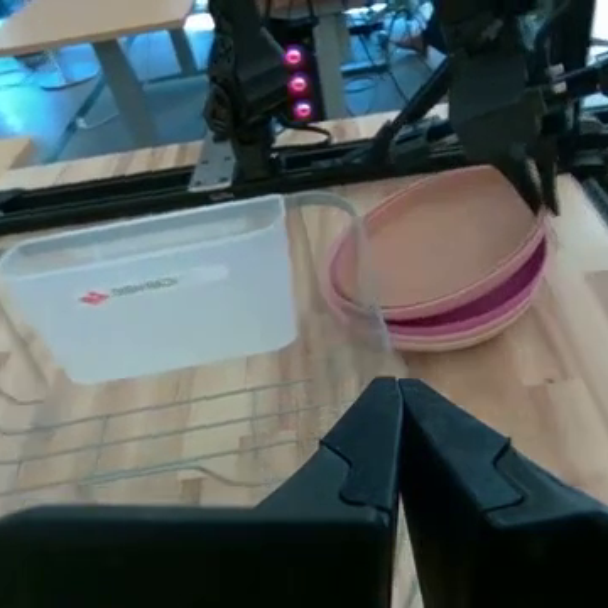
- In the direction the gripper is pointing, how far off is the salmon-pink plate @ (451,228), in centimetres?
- 38.9cm
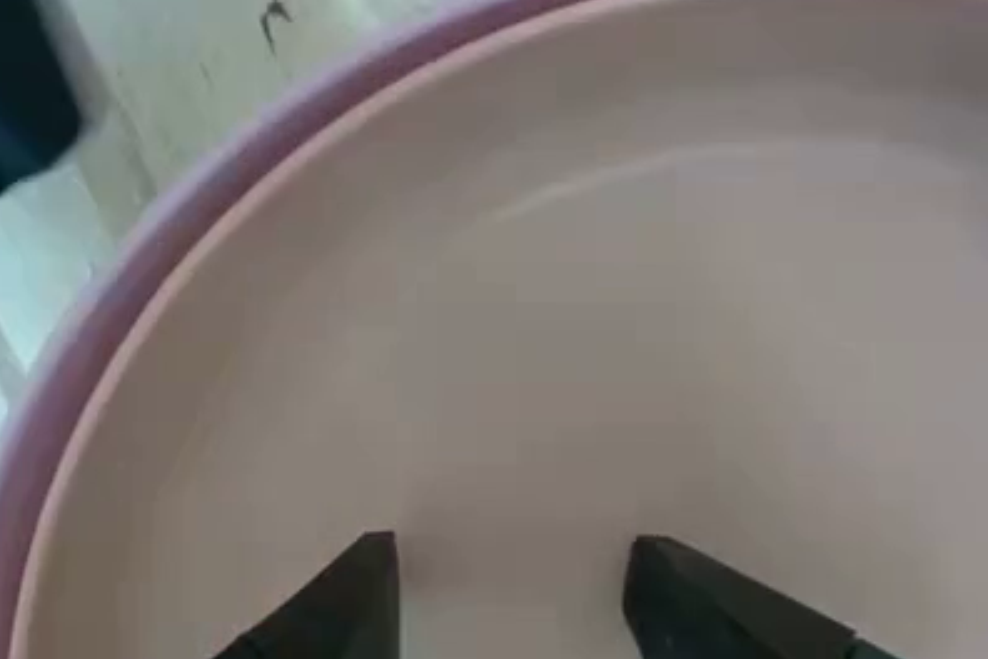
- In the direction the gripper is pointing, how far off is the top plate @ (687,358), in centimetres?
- 2.1cm
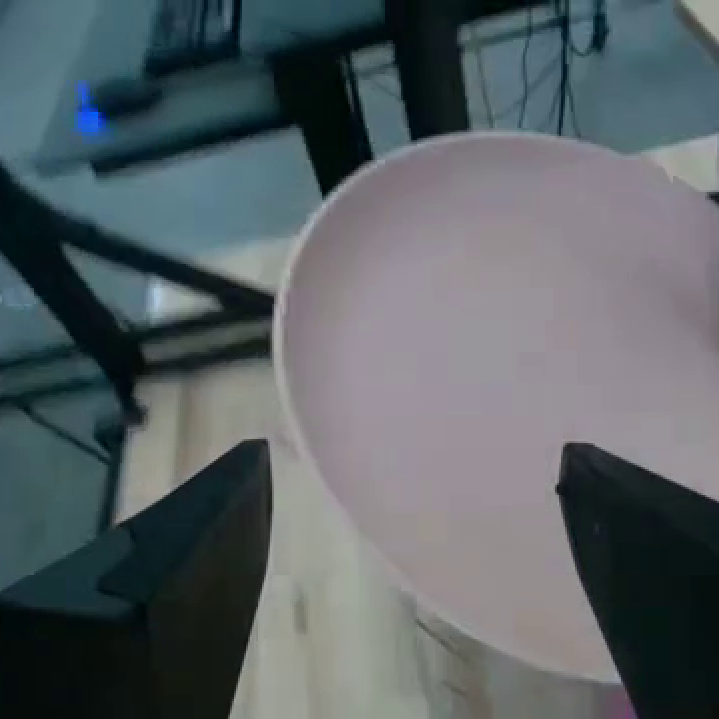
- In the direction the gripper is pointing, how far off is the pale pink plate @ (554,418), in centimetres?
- 11.6cm
